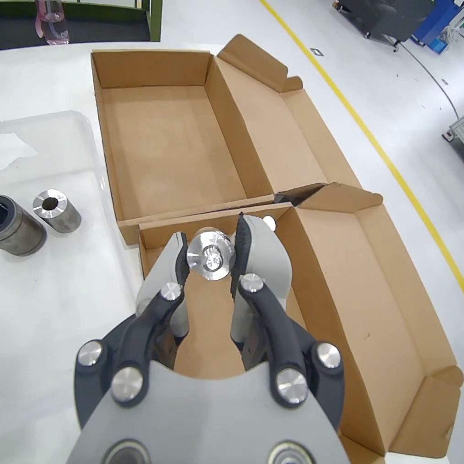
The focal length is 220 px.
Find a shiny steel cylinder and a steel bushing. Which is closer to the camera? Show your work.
Shiny steel cylinder: at (208, 263), depth ≈ 11.5 cm
Steel bushing: at (57, 211), depth ≈ 25.9 cm
Depths: 11.5 < 25.9
Closer: shiny steel cylinder
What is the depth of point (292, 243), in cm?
33.2
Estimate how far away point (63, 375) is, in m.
0.245
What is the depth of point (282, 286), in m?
0.099
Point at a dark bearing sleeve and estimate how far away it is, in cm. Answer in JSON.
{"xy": [6, 225], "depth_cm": 22.1}
